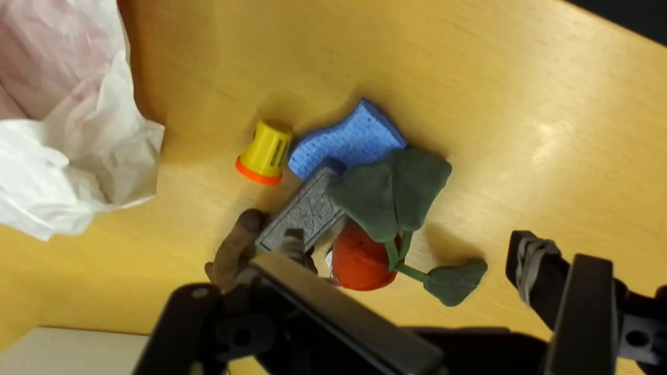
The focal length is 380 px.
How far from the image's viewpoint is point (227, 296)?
109mm

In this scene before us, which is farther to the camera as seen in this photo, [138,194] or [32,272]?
[32,272]

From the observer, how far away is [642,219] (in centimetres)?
36.8

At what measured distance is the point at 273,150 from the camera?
386 millimetres

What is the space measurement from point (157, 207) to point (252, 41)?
0.849 feet

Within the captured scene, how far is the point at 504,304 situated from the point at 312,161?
0.278 meters

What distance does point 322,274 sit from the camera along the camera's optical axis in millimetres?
486

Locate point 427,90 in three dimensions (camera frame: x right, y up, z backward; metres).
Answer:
(0.087, 0.095, -0.364)

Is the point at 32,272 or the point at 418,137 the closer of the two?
the point at 418,137

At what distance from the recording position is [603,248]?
15.30 inches

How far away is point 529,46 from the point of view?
0.330 m

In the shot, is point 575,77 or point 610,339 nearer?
point 610,339

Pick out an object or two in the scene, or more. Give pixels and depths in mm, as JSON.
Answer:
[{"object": "red-and-green stuffed plant", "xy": [383, 213], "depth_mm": 348}, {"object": "crumpled white plastic bag", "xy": [89, 172], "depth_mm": 367}, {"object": "blue curved sponge", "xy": [351, 137], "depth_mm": 380}, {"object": "yellow wooden table", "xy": [521, 77], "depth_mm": 341}, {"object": "grey rectangular block", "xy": [307, 208], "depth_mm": 385}]

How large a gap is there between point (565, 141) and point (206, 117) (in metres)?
0.369

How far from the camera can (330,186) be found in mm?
362

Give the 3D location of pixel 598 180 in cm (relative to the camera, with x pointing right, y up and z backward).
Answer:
(24.8, 0.8, -36.2)

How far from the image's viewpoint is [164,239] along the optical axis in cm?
52.7

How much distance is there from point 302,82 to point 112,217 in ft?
1.125
